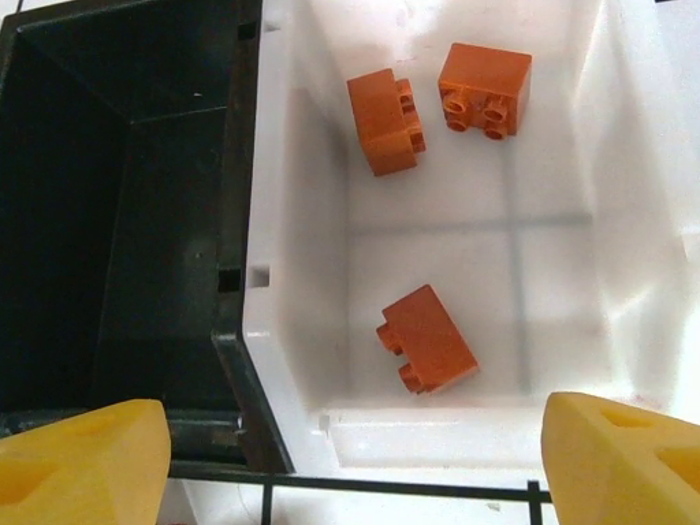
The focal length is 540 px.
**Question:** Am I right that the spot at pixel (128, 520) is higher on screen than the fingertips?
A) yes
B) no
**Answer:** B

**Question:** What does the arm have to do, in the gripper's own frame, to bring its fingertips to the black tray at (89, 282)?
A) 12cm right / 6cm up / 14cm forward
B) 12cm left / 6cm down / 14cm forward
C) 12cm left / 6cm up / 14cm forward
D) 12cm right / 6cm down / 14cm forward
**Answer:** B

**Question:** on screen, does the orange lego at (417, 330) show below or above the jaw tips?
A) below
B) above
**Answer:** B

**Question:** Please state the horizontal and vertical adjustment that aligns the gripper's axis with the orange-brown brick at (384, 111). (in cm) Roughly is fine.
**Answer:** 2cm right / 2cm up

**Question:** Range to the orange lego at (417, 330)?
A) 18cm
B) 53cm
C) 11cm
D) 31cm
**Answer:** A

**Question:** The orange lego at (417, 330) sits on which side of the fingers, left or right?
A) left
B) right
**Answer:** B

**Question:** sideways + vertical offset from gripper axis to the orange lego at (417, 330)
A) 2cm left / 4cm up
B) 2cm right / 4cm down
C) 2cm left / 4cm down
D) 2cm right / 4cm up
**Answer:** B

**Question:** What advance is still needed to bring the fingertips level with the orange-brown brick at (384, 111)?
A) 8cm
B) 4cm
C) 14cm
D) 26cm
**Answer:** C

